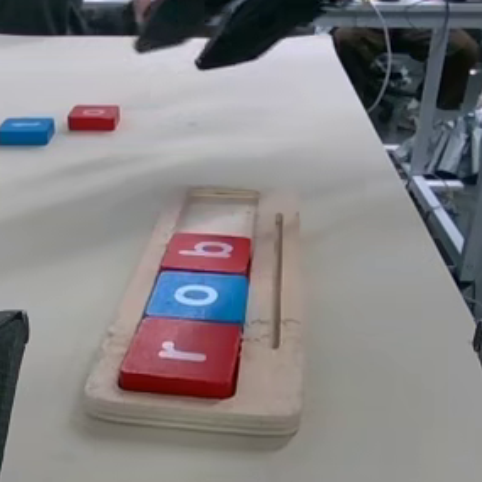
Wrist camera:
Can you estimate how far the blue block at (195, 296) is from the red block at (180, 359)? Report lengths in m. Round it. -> 0.04
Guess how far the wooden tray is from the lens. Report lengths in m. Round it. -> 0.17
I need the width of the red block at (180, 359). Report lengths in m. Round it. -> 0.03
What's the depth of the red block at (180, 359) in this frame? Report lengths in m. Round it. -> 0.18
